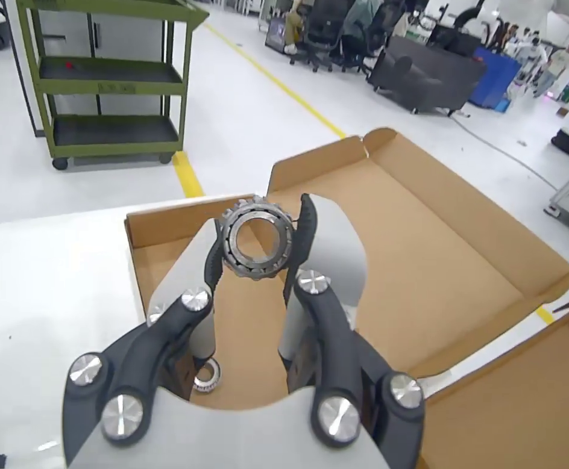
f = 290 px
Operator: hey which is further back, the surface at x=276, y=135 or the bearing located at x=256, y=270
Answer in a sentence.
Robot: Between the bearing located at x=256, y=270 and the surface at x=276, y=135, the one that lies farther from the camera is the surface at x=276, y=135.
Operator: How much extra distance from the camera does the surface at x=481, y=6 have compared with the surface at x=114, y=385? Answer in a sentence.
Robot: The surface at x=481, y=6 is more remote from the camera than the surface at x=114, y=385 by 2.68 m.
Operator: Between the surface at x=52, y=151 and the surface at x=292, y=108, which is at greater depth? Answer in a sentence.
Robot: Looking at the surface at x=52, y=151 and the surface at x=292, y=108, the one further back is the surface at x=292, y=108.
Operator: How far would I have to move to get from the surface at x=481, y=6 to the bearing located at x=256, y=270 in a straight line? Answer in a sentence.
Robot: Measured point to point, the surface at x=481, y=6 and the bearing located at x=256, y=270 are 3.94 m apart.
Operator: what depth is the surface at x=195, y=465 at
Answer in a sentence.
Robot: The surface at x=195, y=465 has a depth from the camera of 0.05 m.
